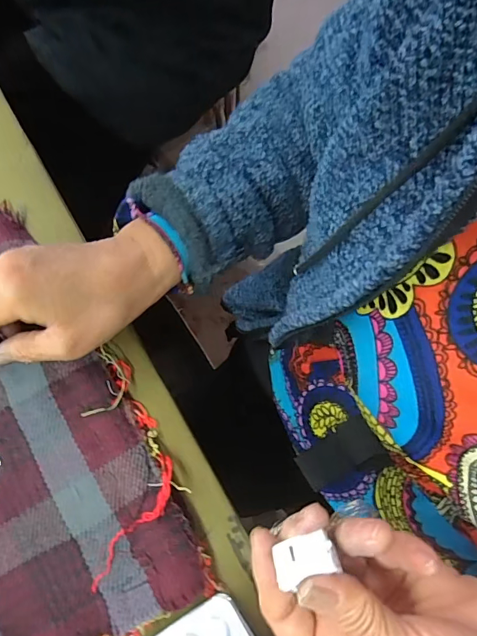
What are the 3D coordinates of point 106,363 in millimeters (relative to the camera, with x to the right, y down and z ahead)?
(-98, 35, 292)

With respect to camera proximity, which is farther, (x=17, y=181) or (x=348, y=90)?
(x=17, y=181)

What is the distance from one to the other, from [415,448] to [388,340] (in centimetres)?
6.8

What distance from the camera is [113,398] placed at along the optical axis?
0.275m

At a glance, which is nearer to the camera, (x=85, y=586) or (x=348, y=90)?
(x=85, y=586)

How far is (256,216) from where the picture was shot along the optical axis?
299 millimetres

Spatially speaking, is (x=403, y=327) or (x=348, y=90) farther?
(x=348, y=90)

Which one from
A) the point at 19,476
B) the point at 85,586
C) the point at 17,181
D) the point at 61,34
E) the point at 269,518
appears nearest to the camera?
the point at 85,586

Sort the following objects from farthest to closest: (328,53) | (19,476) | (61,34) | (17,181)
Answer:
(61,34) → (17,181) → (328,53) → (19,476)

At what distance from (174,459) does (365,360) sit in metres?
0.137

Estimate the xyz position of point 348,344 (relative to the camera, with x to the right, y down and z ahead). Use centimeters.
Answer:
(6.4, 2.0, 27.8)

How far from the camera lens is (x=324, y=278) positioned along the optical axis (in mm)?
265

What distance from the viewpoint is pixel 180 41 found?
25.64 inches

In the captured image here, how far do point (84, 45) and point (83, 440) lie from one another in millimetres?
564

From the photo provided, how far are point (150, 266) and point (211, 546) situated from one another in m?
0.180

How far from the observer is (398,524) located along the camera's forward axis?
0.331 m

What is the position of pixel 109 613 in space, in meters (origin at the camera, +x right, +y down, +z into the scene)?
(-0.076, 0.174, 0.223)

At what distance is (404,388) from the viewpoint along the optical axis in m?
0.248

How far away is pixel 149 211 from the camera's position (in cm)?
28.0

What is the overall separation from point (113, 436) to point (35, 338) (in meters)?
0.080

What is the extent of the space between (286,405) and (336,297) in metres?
0.192

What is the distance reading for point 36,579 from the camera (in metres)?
0.228

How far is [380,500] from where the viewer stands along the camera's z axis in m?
0.336
